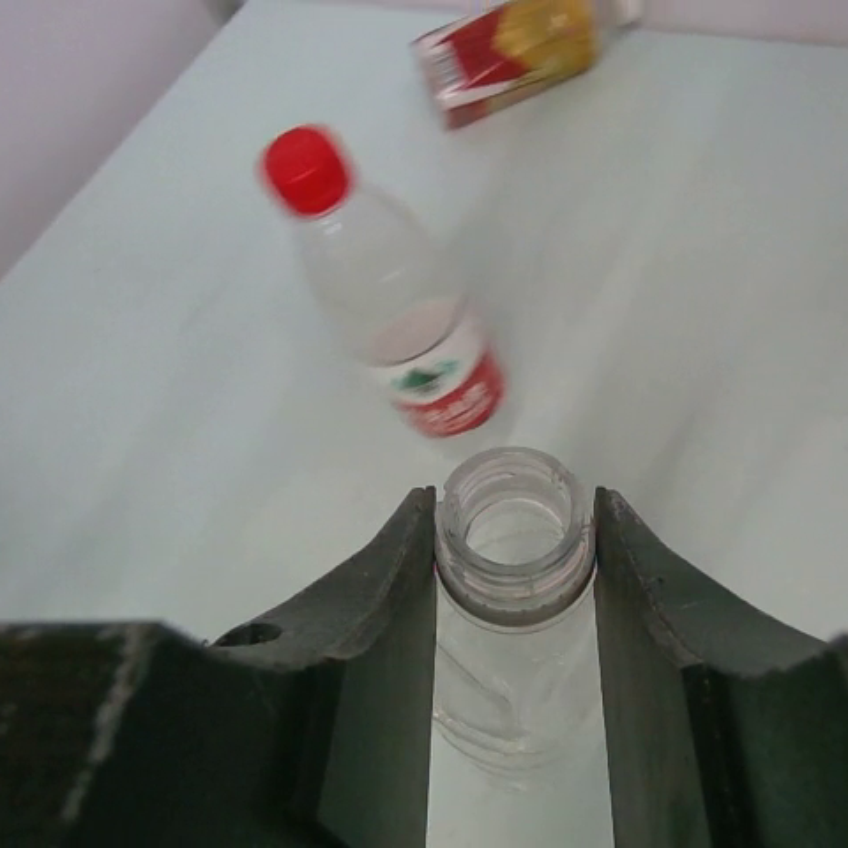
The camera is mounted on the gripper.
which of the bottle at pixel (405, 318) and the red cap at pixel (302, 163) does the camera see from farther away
the bottle
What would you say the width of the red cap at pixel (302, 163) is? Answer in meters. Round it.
0.03 meters
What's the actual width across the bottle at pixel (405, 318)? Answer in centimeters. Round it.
6 centimeters
